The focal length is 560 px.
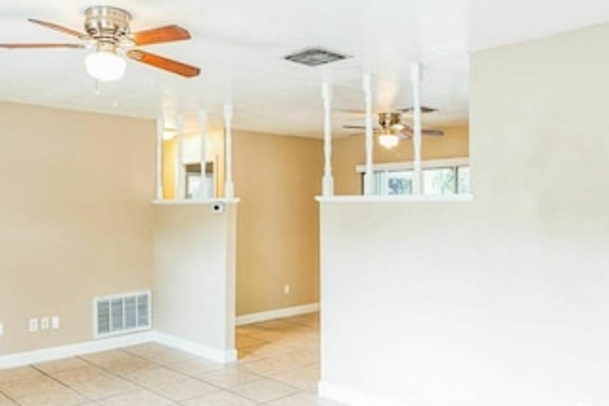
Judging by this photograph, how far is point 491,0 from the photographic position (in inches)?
112

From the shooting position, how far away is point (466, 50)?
3699 millimetres

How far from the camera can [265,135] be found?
7.72 m

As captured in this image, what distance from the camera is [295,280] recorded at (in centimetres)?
811

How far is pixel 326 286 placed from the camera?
4.60 m

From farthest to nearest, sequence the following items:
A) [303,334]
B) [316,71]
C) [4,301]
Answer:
[303,334], [4,301], [316,71]

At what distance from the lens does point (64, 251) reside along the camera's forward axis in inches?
220

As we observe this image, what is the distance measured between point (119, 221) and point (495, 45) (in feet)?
13.8

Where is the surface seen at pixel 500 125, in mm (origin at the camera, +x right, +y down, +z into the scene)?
(1209, -480, 3626)

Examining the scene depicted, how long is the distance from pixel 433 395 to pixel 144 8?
3.05 metres

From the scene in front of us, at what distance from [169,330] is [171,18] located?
4.08 metres

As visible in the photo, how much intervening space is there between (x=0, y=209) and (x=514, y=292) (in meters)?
4.48

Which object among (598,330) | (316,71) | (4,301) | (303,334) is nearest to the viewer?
(598,330)

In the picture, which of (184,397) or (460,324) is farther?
(184,397)

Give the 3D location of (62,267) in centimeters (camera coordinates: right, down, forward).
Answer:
(-248, 66, 557)

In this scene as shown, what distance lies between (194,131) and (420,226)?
13.4 feet

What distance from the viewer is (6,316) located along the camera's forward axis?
517cm

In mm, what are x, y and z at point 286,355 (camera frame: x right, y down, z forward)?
(-208, 1599, 5893)

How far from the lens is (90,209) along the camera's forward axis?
5804 millimetres

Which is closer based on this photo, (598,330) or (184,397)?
(598,330)

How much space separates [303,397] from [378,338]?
0.86 metres

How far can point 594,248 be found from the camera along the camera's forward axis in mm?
3233

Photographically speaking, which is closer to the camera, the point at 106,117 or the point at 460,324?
the point at 460,324
